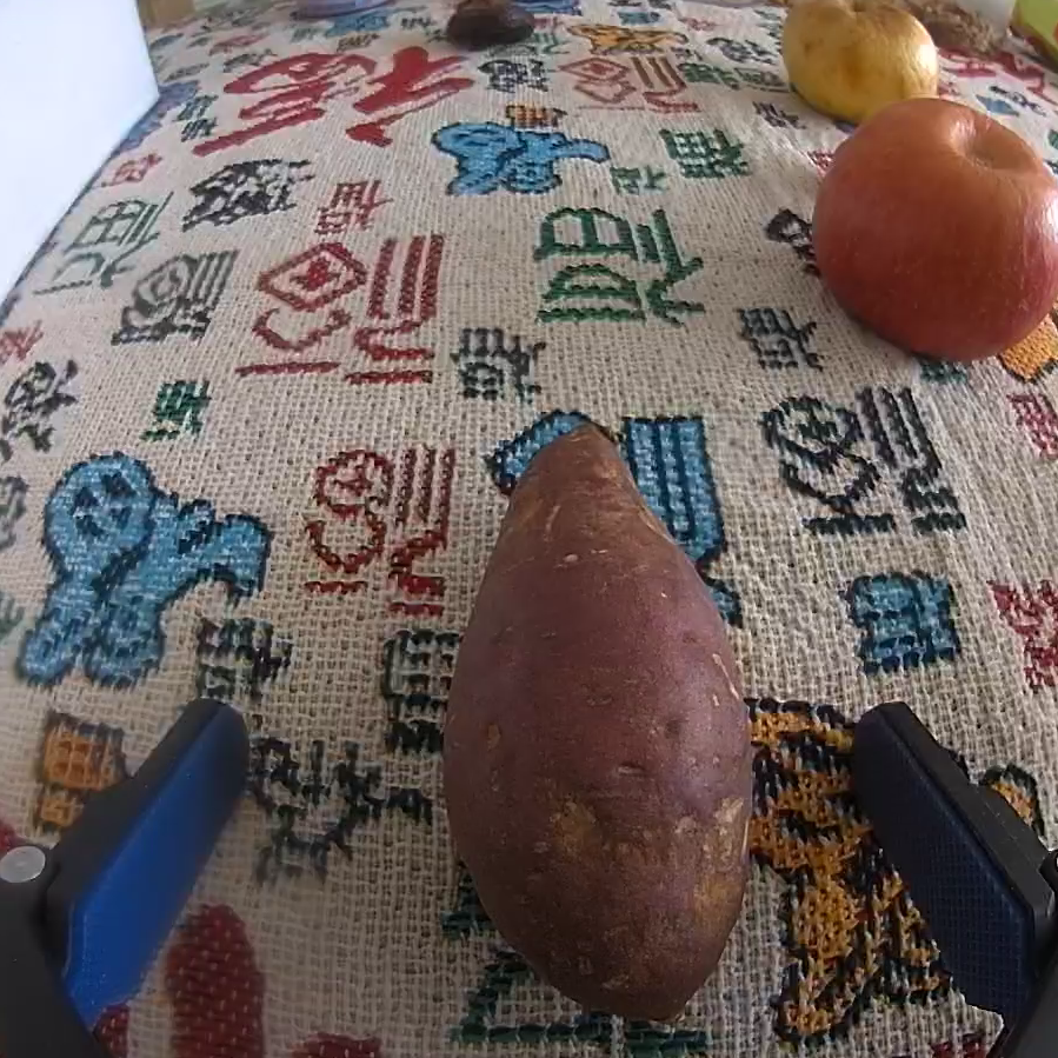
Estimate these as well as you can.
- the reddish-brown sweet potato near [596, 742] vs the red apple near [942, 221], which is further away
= red apple
